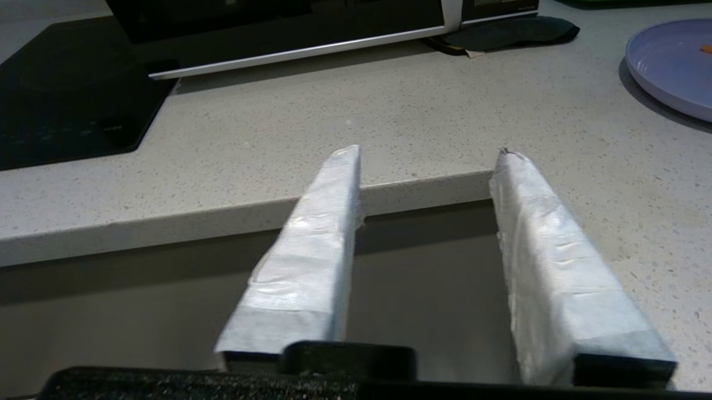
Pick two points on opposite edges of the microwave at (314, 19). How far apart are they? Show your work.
Physical size ≈ 43.2 cm
Endpoints: (117, 19), (496, 19)
Size in the image = 496 - 117 = 379 px
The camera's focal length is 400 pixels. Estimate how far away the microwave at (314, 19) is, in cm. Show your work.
Distance = focal length * physical size / size in the image = 400 * 43.2 / 379 = 45.6 cm
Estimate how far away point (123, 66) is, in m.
0.59
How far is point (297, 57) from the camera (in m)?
0.47
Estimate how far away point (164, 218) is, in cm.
35.7
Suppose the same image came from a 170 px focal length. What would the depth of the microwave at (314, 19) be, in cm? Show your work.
Distance = focal length * physical size / size in the image = 170 * 43.2 / 379 = 19.4 cm
